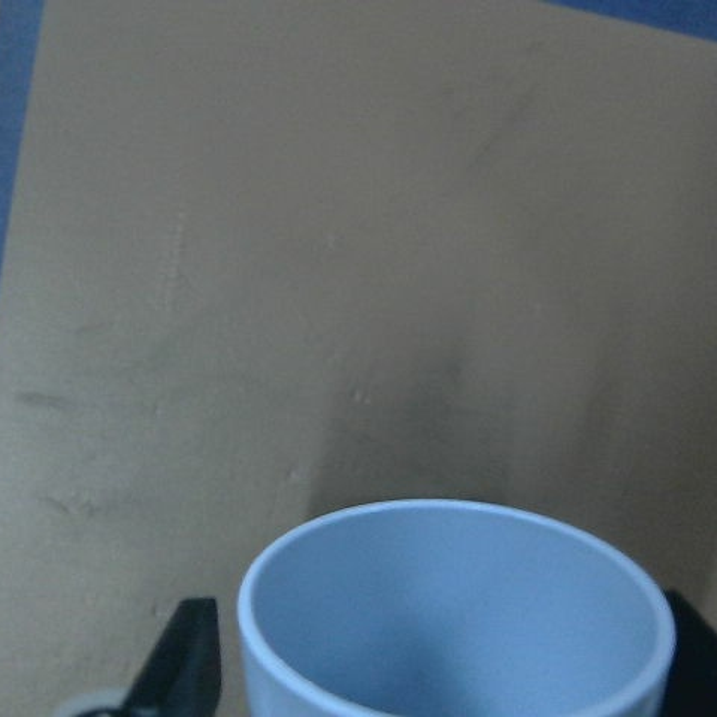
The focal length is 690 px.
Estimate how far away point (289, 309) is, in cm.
16.8
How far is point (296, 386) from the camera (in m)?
0.170
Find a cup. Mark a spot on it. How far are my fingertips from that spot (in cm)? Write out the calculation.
Where the fingertips would meet: pixel (425, 610), depth ≈ 16.0 cm
Cup: pixel (408, 608), depth ≈ 16.5 cm
Forward = object depth − fingertip depth = 16.5 − 16.0 = 0.5 cm
Right of the fingertips ≈ -0.4 cm
Down from the fingertips ≈ 0.1 cm
Straight-line distance = √(forward² + right² + down²) = √(0.5² + (-0.4)² + 0.1²) = 0.6 cm
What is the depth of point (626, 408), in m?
0.172
